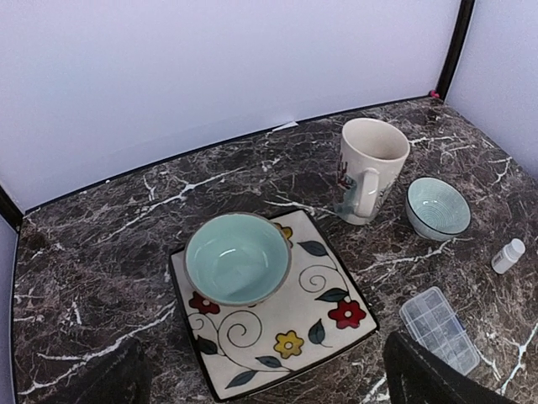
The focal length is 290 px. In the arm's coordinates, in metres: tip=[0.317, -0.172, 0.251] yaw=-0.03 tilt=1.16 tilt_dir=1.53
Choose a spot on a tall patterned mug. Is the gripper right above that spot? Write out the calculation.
Tall patterned mug: at (374, 147)
Going straight down, the gripper lands at: (266, 398)
Gap right in the picture ≈ 0.161 m
Gap up in the picture ≈ 0.299 m
Picture right, in the arm's axes = (cos(yaw), sin(yaw)) = (cos(-0.03), sin(-0.03)) = (1.000, -0.030)
Picture up, in the arm's axes = (-sin(yaw), cos(yaw)) = (0.030, 1.000)
Move = gap right * picture right + gap up * picture up = 0.161 * (1.000, -0.030) + 0.299 * (0.030, 1.000) = (0.170, 0.294) m
Target = tip + move = (0.317, -0.172) + (0.170, 0.294) = (0.487, 0.122) m
Distance to move = sqrt(0.170^2 + 0.294^2) = 0.340 m
Lined up (within 0.02 m)? 0.340 >= 0.02, so no
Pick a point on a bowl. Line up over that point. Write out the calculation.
Bowl: at (238, 256)
Going straight down, the gripper lands at: (266, 398)
Gap right in the picture ≈ -0.032 m
Gap up in the picture ≈ 0.166 m
Picture right, in the arm's axes = (cos(yaw), sin(yaw)) = (cos(-0.03), sin(-0.03)) = (1.000, -0.030)
Picture up, in the arm's axes = (-sin(yaw), cos(yaw)) = (0.030, 1.000)
Move = gap right * picture right + gap up * picture up = -0.032 * (1.000, -0.030) + 0.166 * (0.030, 1.000) = (-0.027, 0.167) m
Target = tip + move = (0.317, -0.172) + (-0.027, 0.167) = (0.290, -0.005) m
Distance to move = sqrt((-0.027)^2 + 0.167^2) = 0.169 m
Lined up before the move (within 0.02 m)? 0.169 >= 0.02, so no
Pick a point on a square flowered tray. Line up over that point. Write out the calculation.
Square flowered tray: at (255, 347)
Going straight down, the gripper lands at: (266, 398)
Gap right in the picture ≈ -0.012 m
Gap up in the picture ≈ 0.061 m
Picture right, in the arm's axes = (cos(yaw), sin(yaw)) = (cos(-0.03), sin(-0.03)) = (1.000, -0.030)
Picture up, in the arm's axes = (-sin(yaw), cos(yaw)) = (0.030, 1.000)
Move = gap right * picture right + gap up * picture up = -0.012 * (1.000, -0.030) + 0.061 * (0.030, 1.000) = (-0.010, 0.061) m
Target = tip + move = (0.317, -0.172) + (-0.010, 0.061) = (0.307, -0.111) m
Distance to move = sqrt((-0.010)^2 + 0.061^2) = 0.062 m
Lined up before the move (within 0.02 m)? 0.062 >= 0.02, so no
